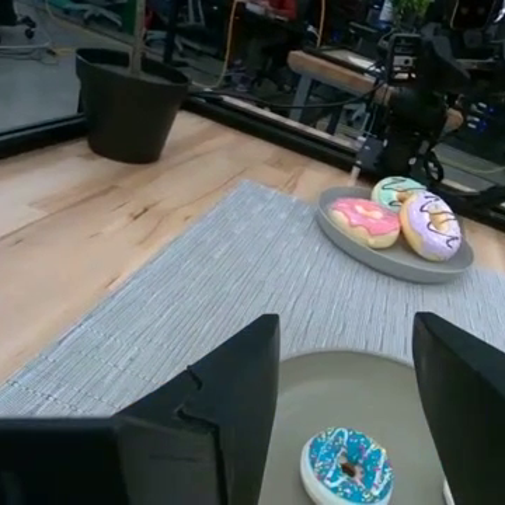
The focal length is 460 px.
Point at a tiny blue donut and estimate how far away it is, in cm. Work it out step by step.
Pixel: (344, 462)
Edges: (300, 466), (390, 466)
Size in pixels = 390 − 300 = 90 px
Actual size ≈ 4.9 cm
Distance from the camera = focal length × actual size ÷ size in pixels = 460 × 4.9 ÷ 90 = 25.0 cm
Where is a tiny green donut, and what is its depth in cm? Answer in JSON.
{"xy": [394, 188], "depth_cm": 56.8}
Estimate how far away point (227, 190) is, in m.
0.54
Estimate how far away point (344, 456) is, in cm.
24.1
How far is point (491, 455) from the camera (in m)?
0.07
